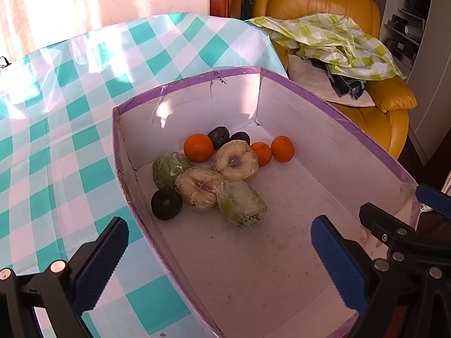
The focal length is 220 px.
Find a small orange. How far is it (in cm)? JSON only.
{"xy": [198, 146], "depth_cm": 31.7}
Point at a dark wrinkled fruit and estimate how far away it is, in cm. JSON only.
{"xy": [165, 202], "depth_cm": 26.7}
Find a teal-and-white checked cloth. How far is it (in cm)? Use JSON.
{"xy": [53, 195], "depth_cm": 28.5}
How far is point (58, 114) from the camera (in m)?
0.418
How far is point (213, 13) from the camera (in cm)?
64.0
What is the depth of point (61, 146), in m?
0.362
